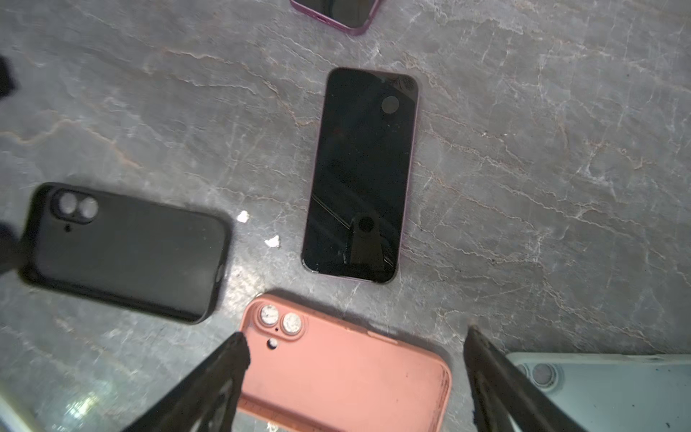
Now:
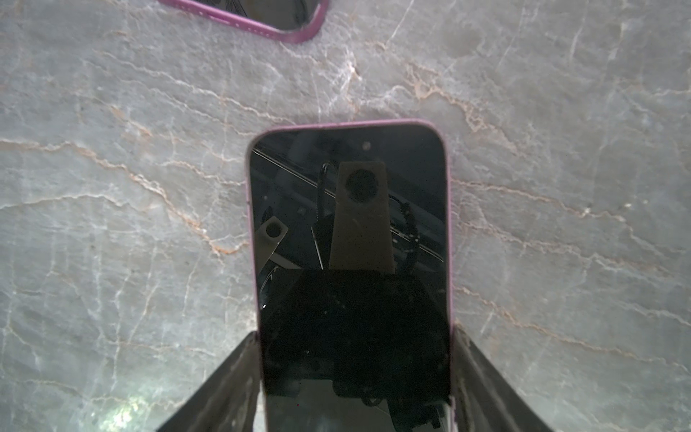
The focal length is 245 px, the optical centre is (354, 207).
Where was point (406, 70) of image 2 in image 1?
[403, 55]
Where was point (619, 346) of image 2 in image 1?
[496, 207]
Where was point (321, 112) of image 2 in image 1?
[360, 67]
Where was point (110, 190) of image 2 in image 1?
[252, 86]
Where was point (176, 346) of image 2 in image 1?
[266, 167]
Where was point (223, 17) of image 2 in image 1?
[323, 19]
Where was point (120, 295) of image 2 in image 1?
[244, 136]
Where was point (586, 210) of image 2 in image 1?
[484, 133]
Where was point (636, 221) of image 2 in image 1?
[509, 143]
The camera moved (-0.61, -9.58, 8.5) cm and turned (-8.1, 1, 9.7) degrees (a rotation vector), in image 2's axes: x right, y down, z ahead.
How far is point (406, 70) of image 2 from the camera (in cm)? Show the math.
In image 1: (403, 55)
Lens distortion: small, but non-square pixels can throw off triangulation
Depth by eye ≈ 9.3 cm
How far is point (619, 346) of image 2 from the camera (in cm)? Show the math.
In image 1: (496, 207)
Lens distortion: small, but non-square pixels can throw off triangulation
Depth by eye ≈ 9.8 cm
